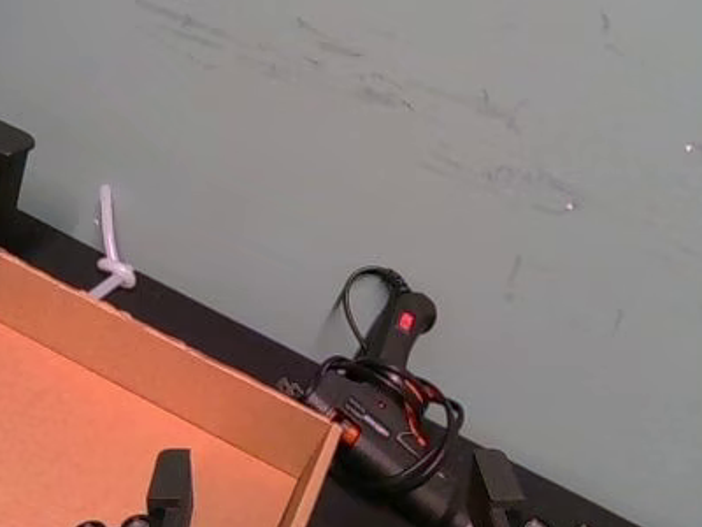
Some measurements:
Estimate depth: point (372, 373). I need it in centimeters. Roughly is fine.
35 cm
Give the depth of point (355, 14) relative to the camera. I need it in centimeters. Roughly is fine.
37 cm
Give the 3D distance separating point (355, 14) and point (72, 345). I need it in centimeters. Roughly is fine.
23 cm
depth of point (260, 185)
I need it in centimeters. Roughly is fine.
42 cm
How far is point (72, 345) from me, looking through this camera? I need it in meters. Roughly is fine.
0.34 m
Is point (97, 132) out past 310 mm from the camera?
yes
